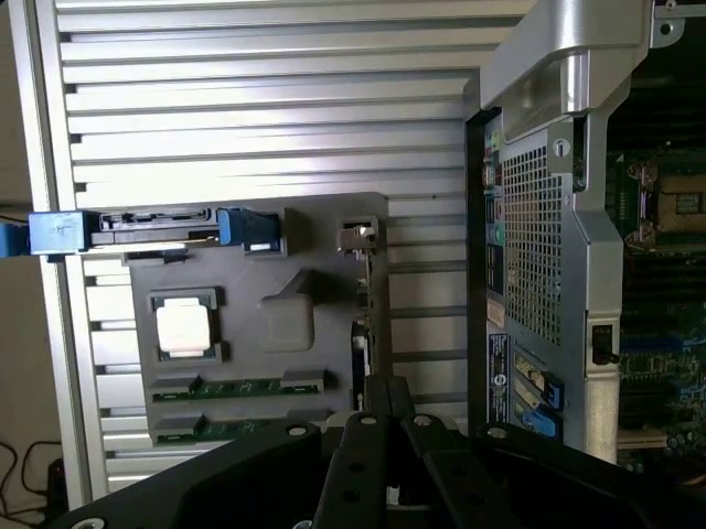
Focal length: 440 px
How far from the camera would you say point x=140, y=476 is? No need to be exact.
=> 39 centimeters
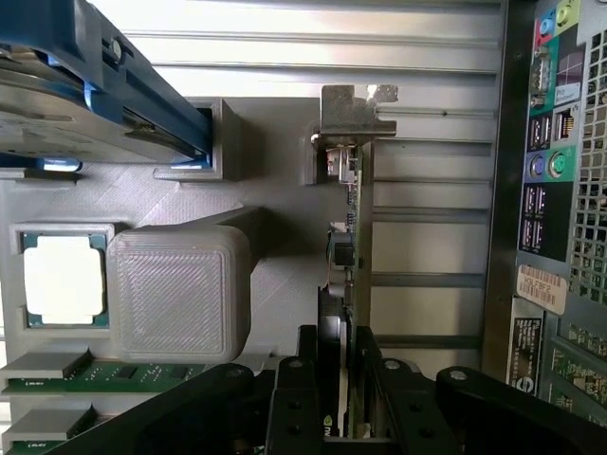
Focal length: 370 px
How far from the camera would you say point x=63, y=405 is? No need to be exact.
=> 22 centimeters
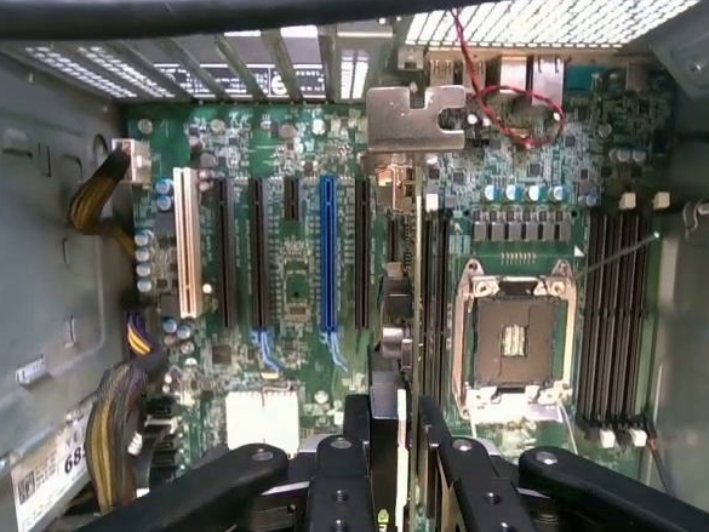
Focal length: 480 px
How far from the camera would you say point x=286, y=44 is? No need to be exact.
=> 18 centimeters
